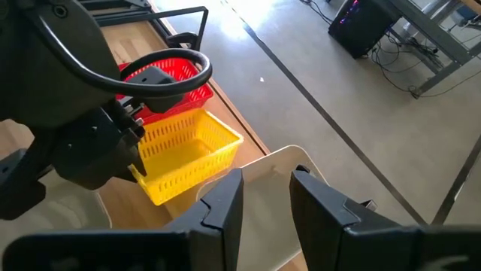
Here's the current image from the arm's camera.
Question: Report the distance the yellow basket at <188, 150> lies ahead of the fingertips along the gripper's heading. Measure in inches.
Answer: 12.4 in.

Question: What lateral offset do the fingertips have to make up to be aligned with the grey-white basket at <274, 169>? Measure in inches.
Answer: Right: 1.7 in.

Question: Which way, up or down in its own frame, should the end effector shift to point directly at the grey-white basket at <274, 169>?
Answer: Down.

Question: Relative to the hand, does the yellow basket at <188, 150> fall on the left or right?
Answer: Left.

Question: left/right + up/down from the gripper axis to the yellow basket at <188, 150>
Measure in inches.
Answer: Left: 4.5 in and down: 5.0 in.

